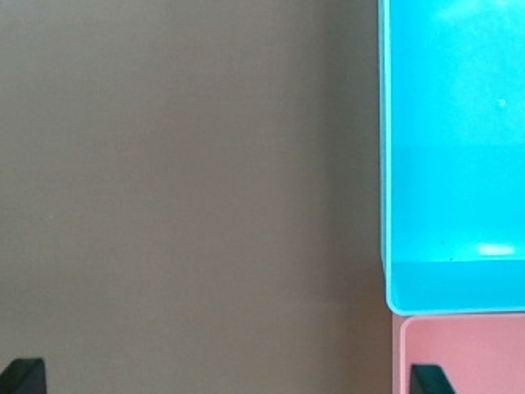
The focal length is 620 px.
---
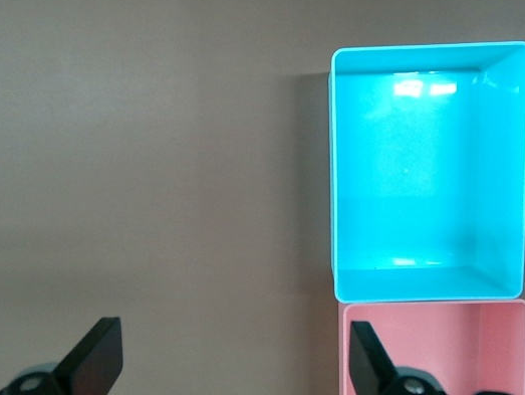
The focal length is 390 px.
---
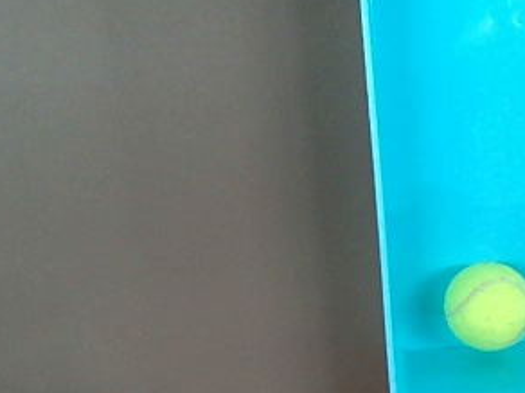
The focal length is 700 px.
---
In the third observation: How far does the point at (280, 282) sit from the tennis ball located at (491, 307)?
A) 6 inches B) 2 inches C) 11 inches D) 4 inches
A) 6 inches

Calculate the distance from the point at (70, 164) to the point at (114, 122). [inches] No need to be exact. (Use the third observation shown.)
2 inches

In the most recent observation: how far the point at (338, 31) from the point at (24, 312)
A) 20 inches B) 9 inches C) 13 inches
C) 13 inches

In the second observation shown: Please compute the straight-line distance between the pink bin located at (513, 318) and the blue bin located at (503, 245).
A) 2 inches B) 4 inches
B) 4 inches

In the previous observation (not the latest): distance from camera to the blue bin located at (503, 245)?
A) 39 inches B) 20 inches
B) 20 inches

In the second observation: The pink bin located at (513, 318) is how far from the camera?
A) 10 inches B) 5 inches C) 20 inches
C) 20 inches

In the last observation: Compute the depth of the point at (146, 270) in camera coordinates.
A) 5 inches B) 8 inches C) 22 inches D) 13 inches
C) 22 inches

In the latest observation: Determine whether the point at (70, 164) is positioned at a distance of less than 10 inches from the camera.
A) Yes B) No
B) No

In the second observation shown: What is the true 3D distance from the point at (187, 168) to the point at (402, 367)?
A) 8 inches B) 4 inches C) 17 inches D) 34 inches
C) 17 inches

